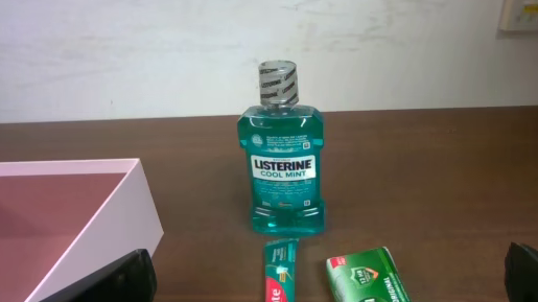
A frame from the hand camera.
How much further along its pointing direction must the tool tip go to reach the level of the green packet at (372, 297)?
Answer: I'd say 4.5in.
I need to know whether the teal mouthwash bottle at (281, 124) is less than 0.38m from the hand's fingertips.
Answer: Yep.
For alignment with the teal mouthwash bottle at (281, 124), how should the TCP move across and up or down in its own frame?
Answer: It's 1.3in to the left and 1.5in down in the gripper's frame.
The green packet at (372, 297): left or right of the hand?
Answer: I'm going with right.
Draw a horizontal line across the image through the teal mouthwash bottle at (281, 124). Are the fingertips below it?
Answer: Yep.
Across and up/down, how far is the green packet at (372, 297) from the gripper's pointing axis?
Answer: In gripper coordinates, pointing the fingers straight at the green packet at (372, 297) calls for a shift of 1.6in to the right and 5.6in down.
